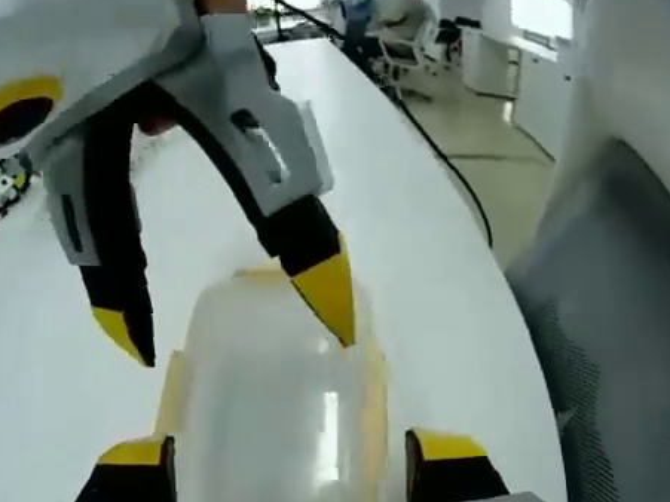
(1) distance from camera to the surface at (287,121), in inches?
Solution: 3.4
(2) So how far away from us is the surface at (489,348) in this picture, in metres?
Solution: 0.228
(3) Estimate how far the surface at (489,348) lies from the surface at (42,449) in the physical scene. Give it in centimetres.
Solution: 41.6
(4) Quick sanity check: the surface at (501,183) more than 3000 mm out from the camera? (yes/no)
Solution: No.
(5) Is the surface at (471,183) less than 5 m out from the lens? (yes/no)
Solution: Yes.
